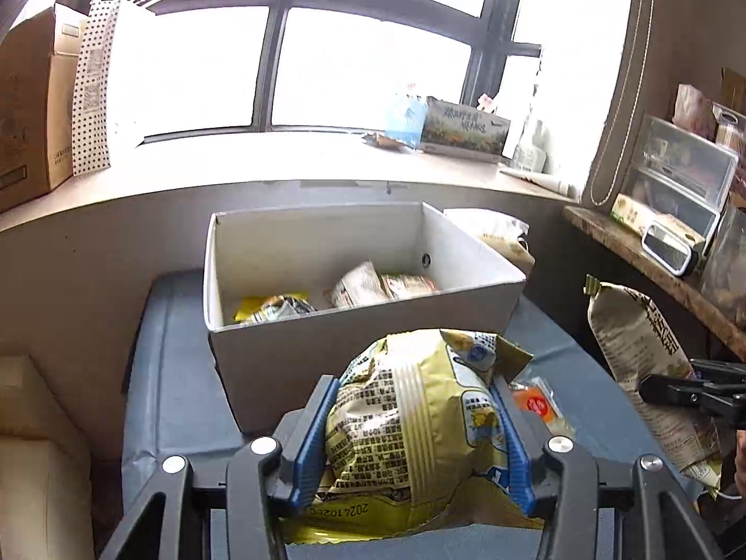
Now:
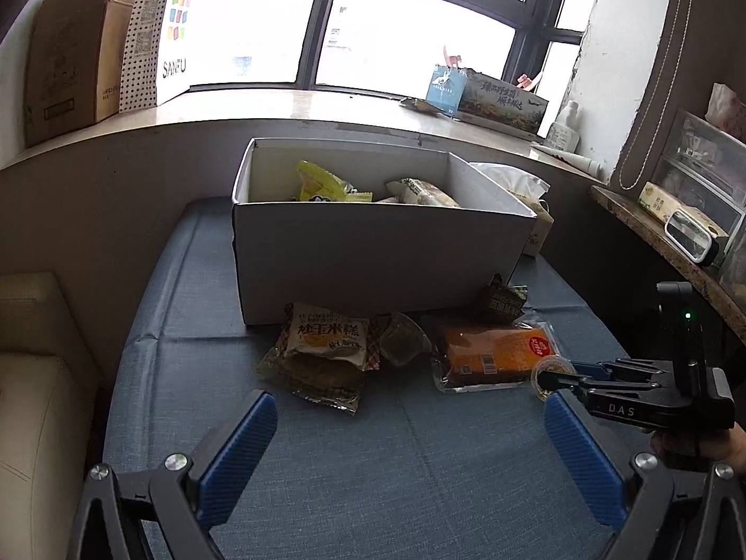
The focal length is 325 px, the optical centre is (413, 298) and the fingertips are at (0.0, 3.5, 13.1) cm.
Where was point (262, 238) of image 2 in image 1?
[245, 361]
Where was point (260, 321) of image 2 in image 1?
[255, 427]
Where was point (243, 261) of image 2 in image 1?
[229, 383]
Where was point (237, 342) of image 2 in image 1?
[237, 453]
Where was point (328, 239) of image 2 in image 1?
[314, 349]
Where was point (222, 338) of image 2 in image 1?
[220, 451]
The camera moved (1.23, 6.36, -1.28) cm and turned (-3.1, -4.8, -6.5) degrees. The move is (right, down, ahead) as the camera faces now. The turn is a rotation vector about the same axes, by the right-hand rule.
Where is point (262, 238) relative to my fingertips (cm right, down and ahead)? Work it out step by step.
In image 1: (245, 361)
Lens distortion: too large to triangulate
Estimated depth ≈ 22.2 cm
Right of the camera ≈ -11.3 cm
Down from the camera ≈ -4.5 cm
From the fingertips = (right, down, depth) − fingertips = (-11.3, -4.5, 22.2) − (0.0, 3.5, 13.1) = (-11.3, -8.0, 9.1) cm
Would the fingertips close on that exact spot? no
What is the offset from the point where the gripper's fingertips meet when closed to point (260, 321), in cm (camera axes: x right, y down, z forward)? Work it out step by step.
In image 1: (255, 427)
Lens distortion: too large to triangulate
Estimated depth ≈ 27.3 cm
Right of the camera ≈ -13.9 cm
Down from the camera ≈ 2.1 cm
From the fingertips = (right, down, depth) − fingertips = (-13.9, 2.1, 27.3) − (0.0, 3.5, 13.1) = (-13.9, -1.4, 14.2) cm
Would the fingertips close on that exact spot? no
